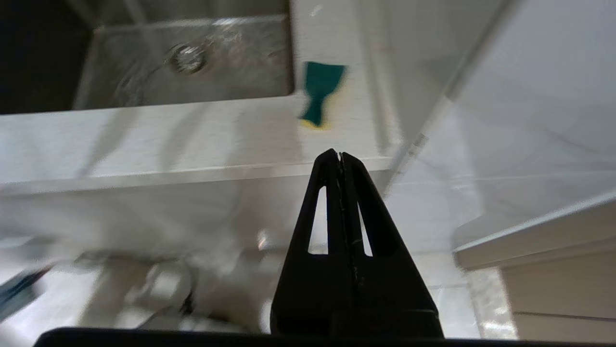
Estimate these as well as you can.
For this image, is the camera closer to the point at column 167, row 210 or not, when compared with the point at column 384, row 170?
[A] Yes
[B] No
B
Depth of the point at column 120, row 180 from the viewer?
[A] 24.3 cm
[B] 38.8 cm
B
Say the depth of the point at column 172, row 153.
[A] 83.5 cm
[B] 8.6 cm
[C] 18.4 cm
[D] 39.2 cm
D
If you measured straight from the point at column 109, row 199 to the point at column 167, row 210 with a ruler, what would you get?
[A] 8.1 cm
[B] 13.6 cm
A
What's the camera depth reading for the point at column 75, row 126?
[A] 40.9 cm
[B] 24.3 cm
A
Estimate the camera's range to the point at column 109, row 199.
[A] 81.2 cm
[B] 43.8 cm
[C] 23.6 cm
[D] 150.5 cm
B
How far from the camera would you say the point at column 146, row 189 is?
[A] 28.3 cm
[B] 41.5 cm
B
